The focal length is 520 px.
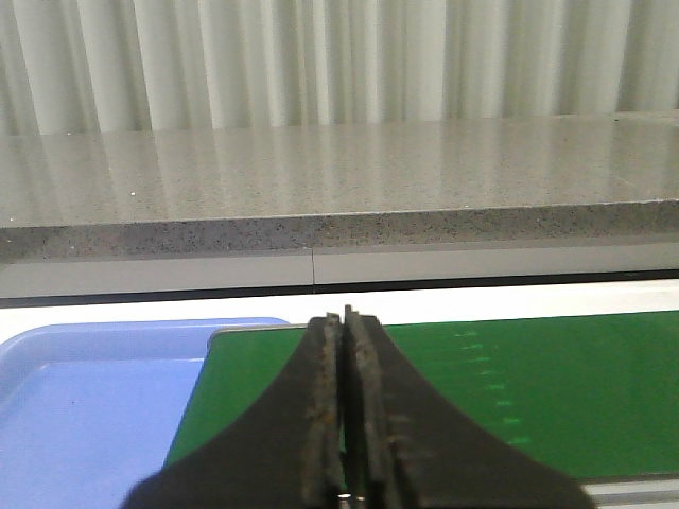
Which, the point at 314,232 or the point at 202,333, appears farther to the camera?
the point at 314,232

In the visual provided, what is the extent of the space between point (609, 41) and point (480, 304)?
785 mm

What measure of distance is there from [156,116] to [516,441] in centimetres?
97.3

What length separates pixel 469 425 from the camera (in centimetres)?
7.0

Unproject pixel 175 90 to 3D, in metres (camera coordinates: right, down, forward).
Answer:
(-0.331, -0.282, 1.049)

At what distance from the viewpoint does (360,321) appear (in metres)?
0.110

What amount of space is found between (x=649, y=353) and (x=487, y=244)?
24.1 cm

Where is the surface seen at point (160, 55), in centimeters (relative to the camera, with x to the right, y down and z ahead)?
(-35.0, -34.2, 102.1)

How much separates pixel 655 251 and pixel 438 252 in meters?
0.239

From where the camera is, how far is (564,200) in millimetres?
563

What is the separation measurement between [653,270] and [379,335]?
0.597 metres

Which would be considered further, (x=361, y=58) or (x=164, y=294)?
(x=361, y=58)

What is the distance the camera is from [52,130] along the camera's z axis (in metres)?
1.088

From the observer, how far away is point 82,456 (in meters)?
0.368

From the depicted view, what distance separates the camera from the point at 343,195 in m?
0.614

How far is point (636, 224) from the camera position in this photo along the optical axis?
1.853 ft

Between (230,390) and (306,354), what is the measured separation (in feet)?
0.822

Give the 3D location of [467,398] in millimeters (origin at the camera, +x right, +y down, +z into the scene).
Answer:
(76, 100, 312)

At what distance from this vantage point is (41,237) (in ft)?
1.826

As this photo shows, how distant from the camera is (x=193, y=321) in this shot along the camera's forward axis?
1.560ft

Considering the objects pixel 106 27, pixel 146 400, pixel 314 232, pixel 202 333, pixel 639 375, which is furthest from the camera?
pixel 106 27

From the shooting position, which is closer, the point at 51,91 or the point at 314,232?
the point at 314,232

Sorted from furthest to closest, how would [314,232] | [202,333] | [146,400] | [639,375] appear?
[314,232] > [202,333] > [146,400] > [639,375]
